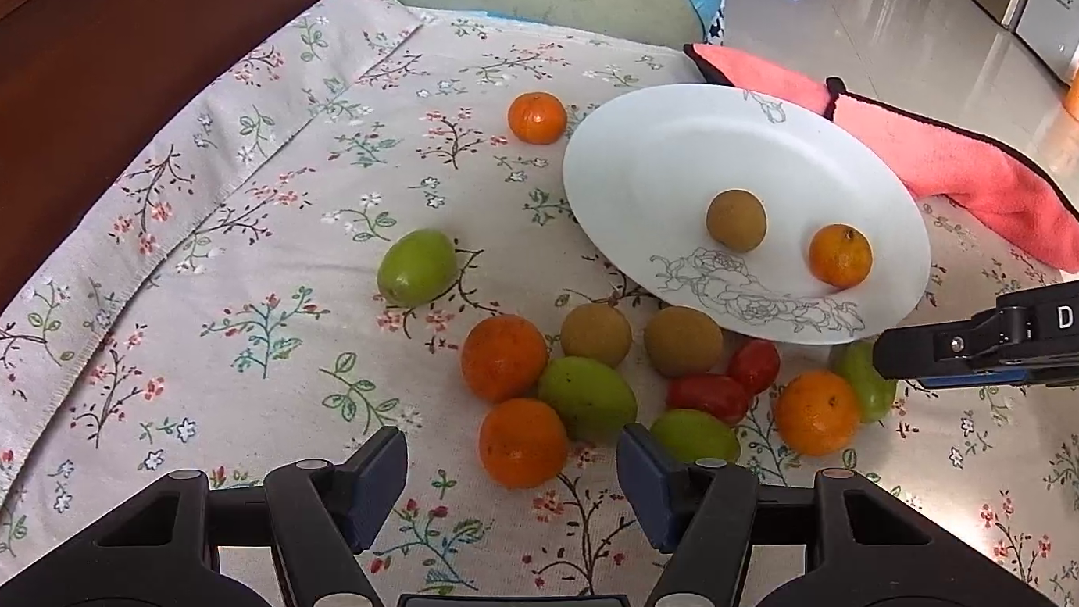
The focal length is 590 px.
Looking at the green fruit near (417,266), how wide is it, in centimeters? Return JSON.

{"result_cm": 3.6}

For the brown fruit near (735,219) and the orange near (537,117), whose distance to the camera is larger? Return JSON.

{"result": "orange"}

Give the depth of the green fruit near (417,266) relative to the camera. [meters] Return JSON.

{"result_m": 0.229}

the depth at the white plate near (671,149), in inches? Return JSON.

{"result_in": 12.4}

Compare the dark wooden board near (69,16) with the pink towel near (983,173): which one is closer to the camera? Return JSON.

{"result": "dark wooden board"}

